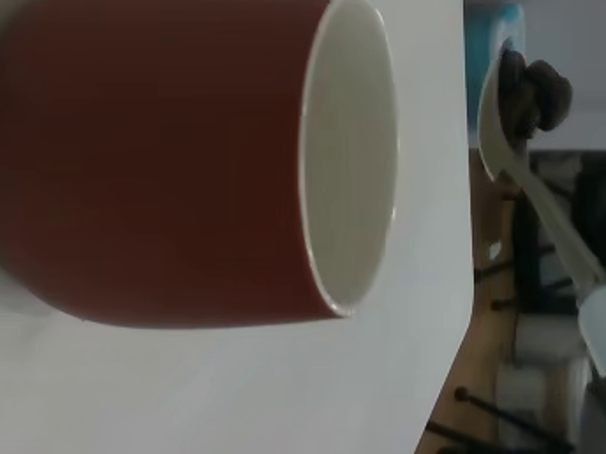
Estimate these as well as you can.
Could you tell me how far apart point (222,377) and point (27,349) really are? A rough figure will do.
~0.13 meters
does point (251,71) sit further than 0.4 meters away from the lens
No
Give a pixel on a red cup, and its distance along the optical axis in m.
(168,150), 0.23 meters
